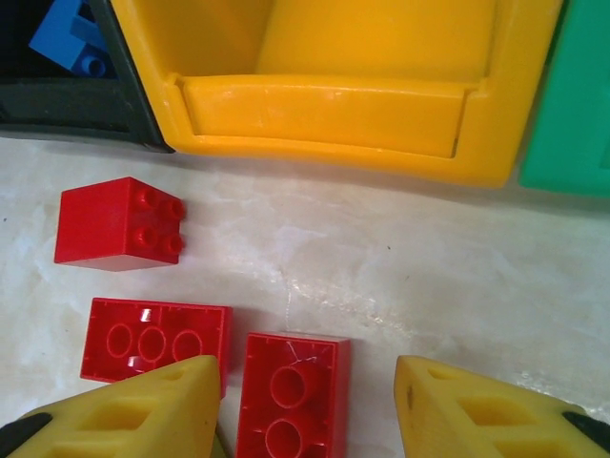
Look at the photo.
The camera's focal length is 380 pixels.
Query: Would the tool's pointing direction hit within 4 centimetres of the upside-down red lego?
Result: Yes
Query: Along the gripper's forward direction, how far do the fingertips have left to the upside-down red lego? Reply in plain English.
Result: Approximately 1.5 centimetres.
